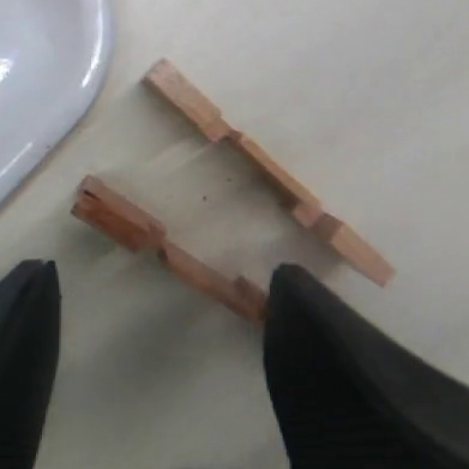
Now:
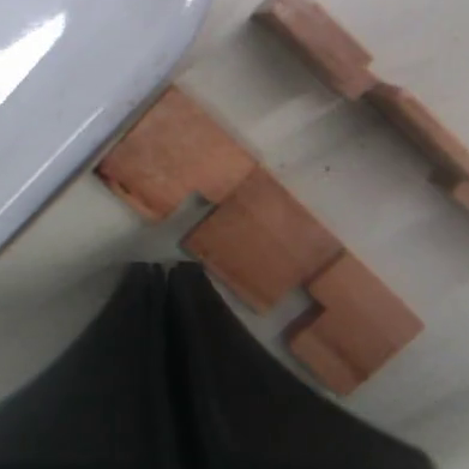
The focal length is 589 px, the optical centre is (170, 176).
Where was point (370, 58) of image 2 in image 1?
[219, 112]
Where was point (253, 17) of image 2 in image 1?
[141, 82]
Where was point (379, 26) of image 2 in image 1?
[236, 90]
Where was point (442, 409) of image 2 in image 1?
hidden
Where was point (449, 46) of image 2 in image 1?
[287, 104]
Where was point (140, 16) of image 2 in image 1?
[54, 81]
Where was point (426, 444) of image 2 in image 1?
hidden
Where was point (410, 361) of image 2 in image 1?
hidden
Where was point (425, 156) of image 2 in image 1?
[276, 187]
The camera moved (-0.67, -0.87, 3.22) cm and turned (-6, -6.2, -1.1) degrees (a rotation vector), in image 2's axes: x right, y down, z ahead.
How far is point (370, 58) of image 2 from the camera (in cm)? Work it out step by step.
Match in image 1: (219, 112)
Lens distortion: small
Corrected for the turn = (219, 112) rotated by (6, 6.2, 1.1) degrees = (287, 49)
Shift in x = 287 - 370 = -83 px
Pixels from centre = 287 - 170 = 117 px
Depth = (focal length * move right - pixels from centre * move ahead) / shift = (589 * (-0.67) - 117 * 3.22) / (-83) = (-394.63 - 376.74) / (-83) = -771.37 / (-83) = 9.3 cm
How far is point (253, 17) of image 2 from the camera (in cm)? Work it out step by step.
Match in image 1: (141, 82)
Lens distortion: small
Corrected for the turn = (141, 82) rotated by (6, 6.2, 1.1) degrees = (207, 17)
Shift in x = 207 - 253 = -46 px
Pixels from centre = 207 - 170 = 37 px
Depth = (focal length * move right - pixels from centre * move ahead) / shift = (589 * (-0.67) - 37 * 3.22) / (-46) = (-394.63 - 119.14) / (-46) = -513.77 / (-46) = 11.2 cm
